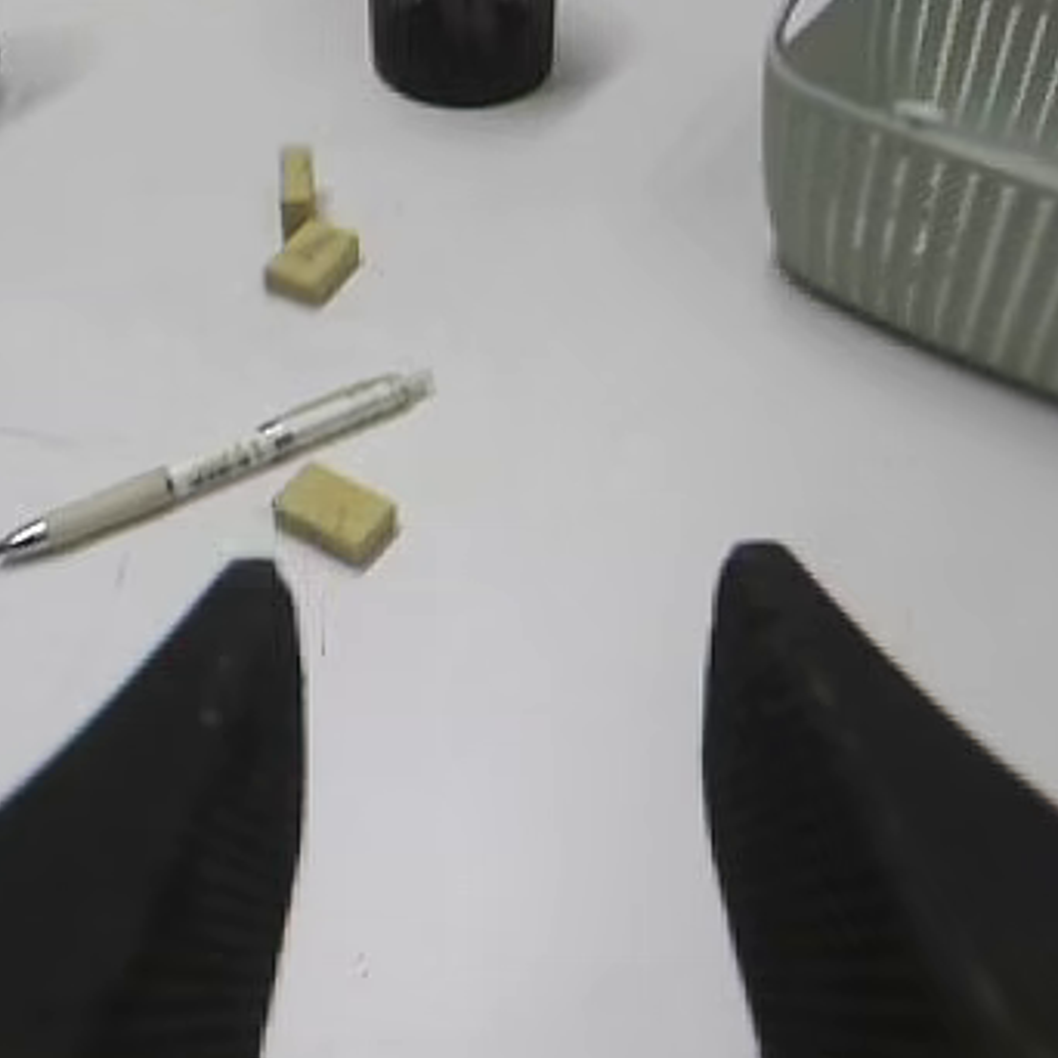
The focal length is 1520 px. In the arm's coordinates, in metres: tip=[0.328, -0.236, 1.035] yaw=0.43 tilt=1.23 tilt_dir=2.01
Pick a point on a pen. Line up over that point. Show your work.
Pen: at (218, 468)
Spot straight below the gripper: below the picture
Gap right in the picture ≈ -0.090 m
Gap up in the picture ≈ 0.241 m
Picture right, in the arm's axes = (cos(yaw), sin(yaw)) = (cos(0.43), sin(0.43)) = (0.909, 0.417)
Picture up, in the arm's axes = (-sin(yaw), cos(yaw)) = (-0.417, 0.909)
Move = gap right × picture right + gap up × picture up = -0.090 × (0.909, 0.417) + 0.241 × (-0.417, 0.909) = (-0.182, 0.182) m
New position = tip + move = (0.328, -0.236) + (-0.182, 0.182) = (0.146, -0.054) m
Distance to move = √((-0.182)² + 0.182²) = 0.257 m
Lined up before moving (within 0.02 m)? 0.257 ≥ 0.02, so no
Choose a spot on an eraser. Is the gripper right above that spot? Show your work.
Eraser: at (329, 511)
Spot straight below the gripper: below the picture
Gap right in the picture ≈ -0.053 m
Gap up in the picture ≈ 0.220 m
Picture right, in the arm's axes = (cos(yaw), sin(yaw)) = (cos(0.43), sin(0.43)) = (0.909, 0.417)
Picture up, in the arm's axes = (-sin(yaw), cos(yaw)) = (-0.417, 0.909)
Move = gap right × picture right + gap up × picture up = -0.053 × (0.909, 0.417) + 0.220 × (-0.417, 0.909) = (-0.140, 0.178) m
New position = tip + move = (0.328, -0.236) + (-0.140, 0.178) = (0.188, -0.058) m
Distance to move = √((-0.140)² + 0.178²) = 0.226 m
Lined up (within 0.02 m)? 0.226 ≥ 0.02, so no
